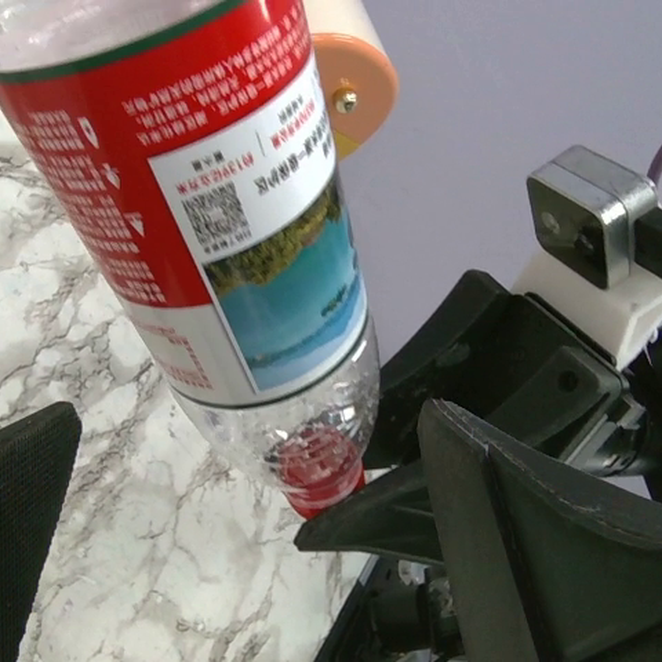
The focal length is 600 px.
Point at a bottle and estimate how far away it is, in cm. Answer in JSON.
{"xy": [159, 93], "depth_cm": 9.6}
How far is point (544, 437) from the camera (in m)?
0.210
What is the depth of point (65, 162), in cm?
10.6
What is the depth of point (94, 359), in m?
0.470
